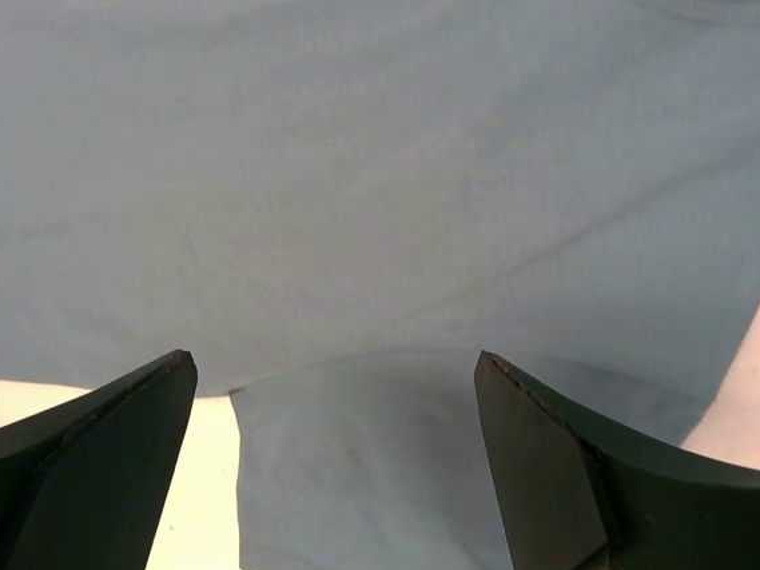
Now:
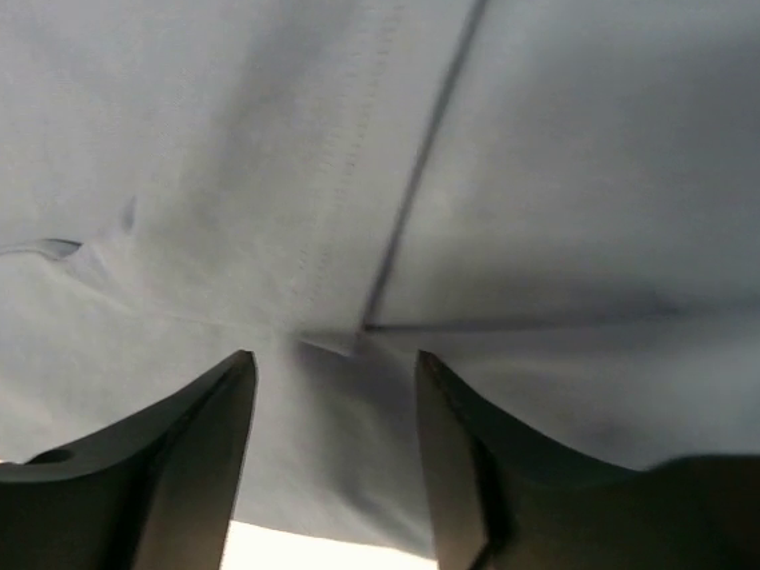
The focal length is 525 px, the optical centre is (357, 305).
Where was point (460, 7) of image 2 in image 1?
out of view
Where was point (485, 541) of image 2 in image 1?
on the gripper
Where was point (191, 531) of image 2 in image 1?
on the gripper
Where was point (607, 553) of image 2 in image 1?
on the gripper
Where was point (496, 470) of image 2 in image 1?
on the gripper
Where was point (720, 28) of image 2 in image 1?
out of view
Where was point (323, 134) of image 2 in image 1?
out of view
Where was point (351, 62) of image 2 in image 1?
out of view
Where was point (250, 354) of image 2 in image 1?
on the gripper
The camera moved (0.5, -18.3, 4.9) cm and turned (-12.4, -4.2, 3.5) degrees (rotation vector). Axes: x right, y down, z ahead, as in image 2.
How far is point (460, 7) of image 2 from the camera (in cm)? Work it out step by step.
In image 1: out of view, so can't triangulate
Depth ≈ 12.1 cm
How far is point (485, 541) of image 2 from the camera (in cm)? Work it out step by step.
In image 1: it moves with the camera, so can't triangulate
Depth ≈ 7.1 cm
